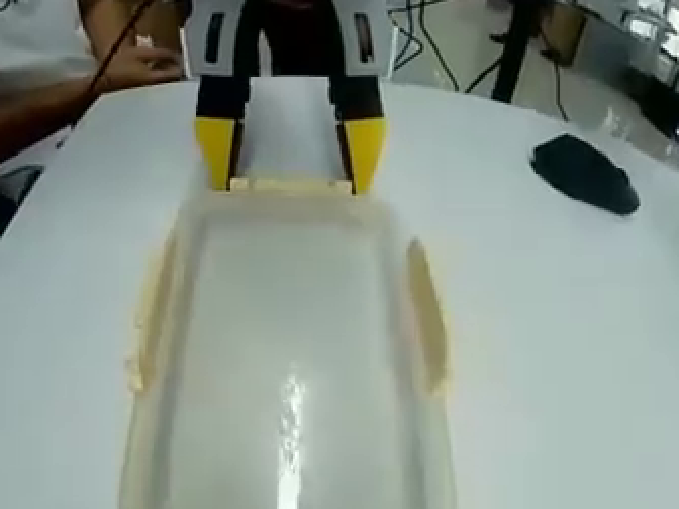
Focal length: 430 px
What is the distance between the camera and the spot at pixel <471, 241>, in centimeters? Depth: 24.7 cm.
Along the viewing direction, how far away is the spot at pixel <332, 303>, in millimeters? It's roughly 174 mm from the lens.
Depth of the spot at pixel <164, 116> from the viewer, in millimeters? The depth is 329 mm.
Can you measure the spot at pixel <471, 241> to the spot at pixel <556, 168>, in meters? approx 0.134 m
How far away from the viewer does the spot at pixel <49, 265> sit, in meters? That's 0.204 m.
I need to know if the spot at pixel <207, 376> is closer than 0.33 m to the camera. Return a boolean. True
